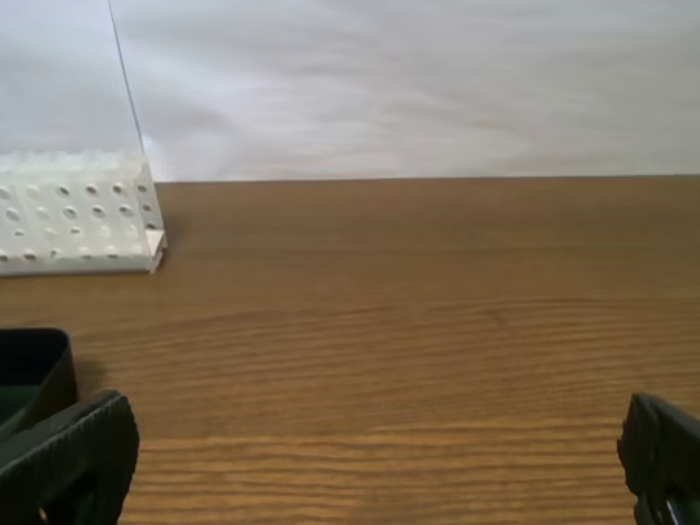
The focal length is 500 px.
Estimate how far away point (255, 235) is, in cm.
50.3
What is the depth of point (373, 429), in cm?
30.6
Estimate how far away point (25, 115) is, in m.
0.55
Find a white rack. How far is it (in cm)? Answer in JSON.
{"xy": [13, 212], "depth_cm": 40.5}
